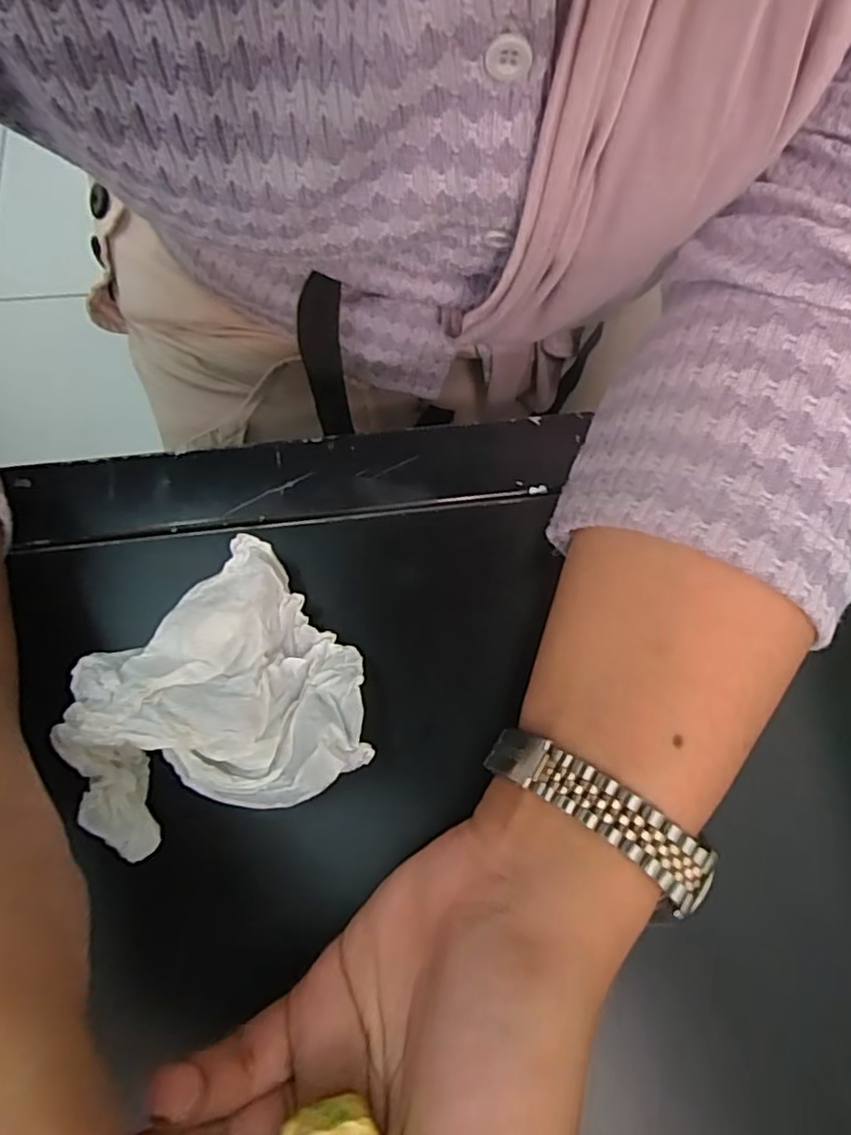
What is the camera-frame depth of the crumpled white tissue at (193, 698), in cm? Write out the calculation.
Edge pixels: (82, 828), (329, 632)
True size across the line of sight ≈ 9.9 cm
Size in pixels = √((329 - 82)² + (828 - 632)²) = 315 px
Focal length ≈ 640 px
Depth = focal length × true size / size in pixels = 640 × 9.9 / 315 = 20.1 cm
